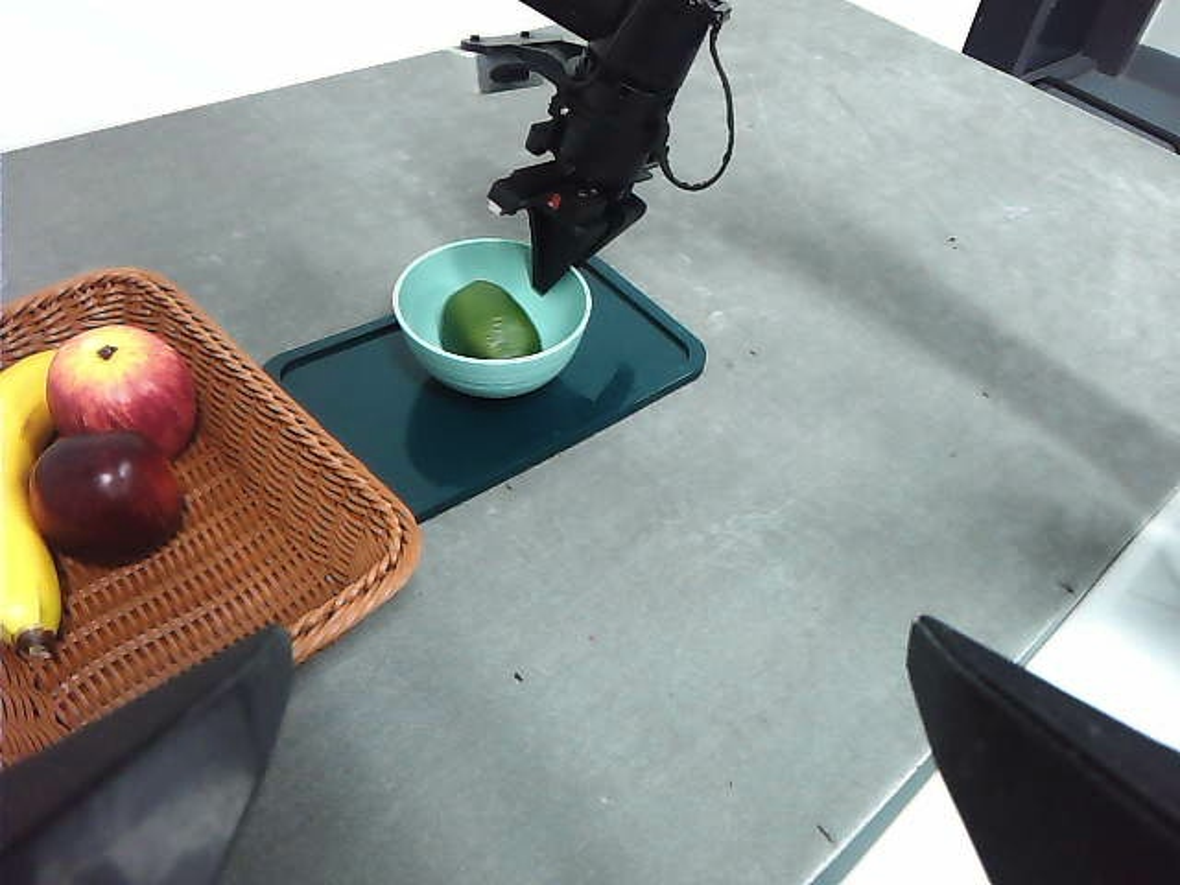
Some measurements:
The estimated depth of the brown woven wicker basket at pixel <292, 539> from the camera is 18 inches.
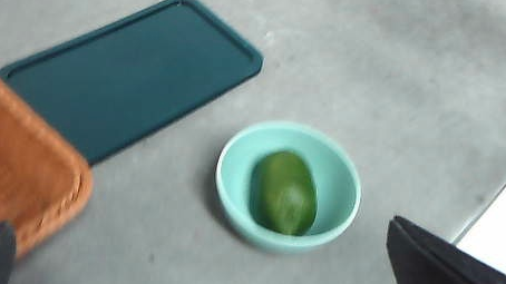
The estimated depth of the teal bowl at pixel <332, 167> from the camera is 18 inches.
